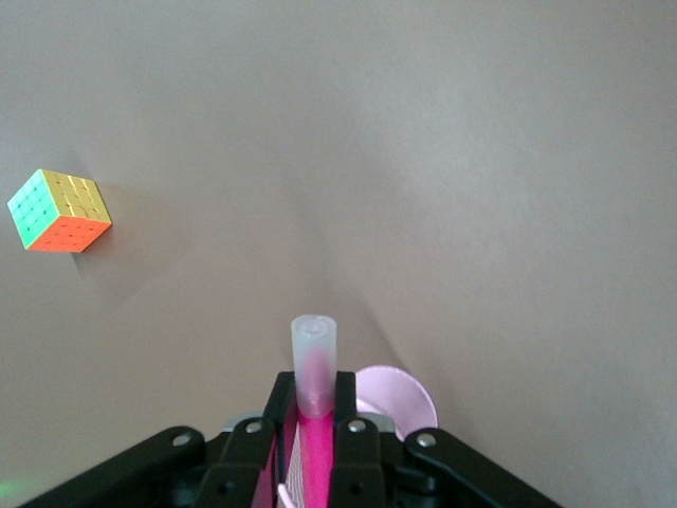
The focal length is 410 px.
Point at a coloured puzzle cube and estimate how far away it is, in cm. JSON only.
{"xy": [59, 216], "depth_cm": 39.2}
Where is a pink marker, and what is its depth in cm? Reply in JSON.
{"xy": [313, 332], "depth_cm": 13.6}
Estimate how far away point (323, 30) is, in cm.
35.4
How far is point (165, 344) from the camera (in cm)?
40.5
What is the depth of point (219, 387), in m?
0.38
